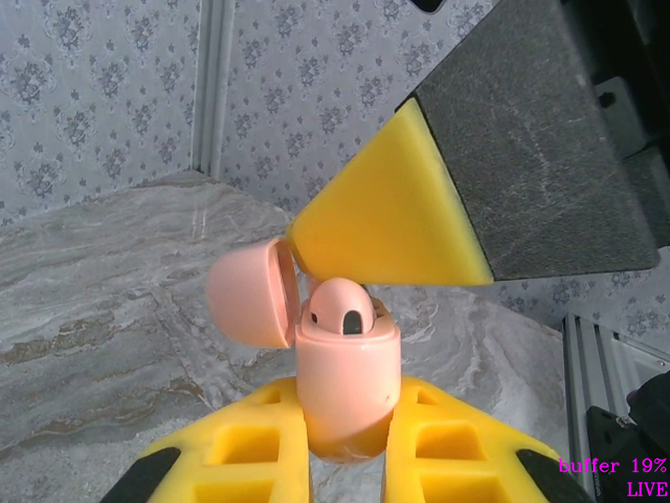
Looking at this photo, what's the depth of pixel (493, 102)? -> Roughly 5.9 cm.
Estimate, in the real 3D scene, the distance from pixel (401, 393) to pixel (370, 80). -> They're about 63.9 cm apart.
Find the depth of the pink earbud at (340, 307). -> 7.3 cm.
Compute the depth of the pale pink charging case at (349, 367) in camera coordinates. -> Its depth is about 7.0 cm.
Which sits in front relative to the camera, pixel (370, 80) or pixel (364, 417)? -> Pixel (364, 417), I think.
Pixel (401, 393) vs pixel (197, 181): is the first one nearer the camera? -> Yes
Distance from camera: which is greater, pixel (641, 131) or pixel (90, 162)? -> Pixel (90, 162) is more distant.
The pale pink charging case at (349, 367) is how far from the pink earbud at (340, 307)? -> ~1.0 cm
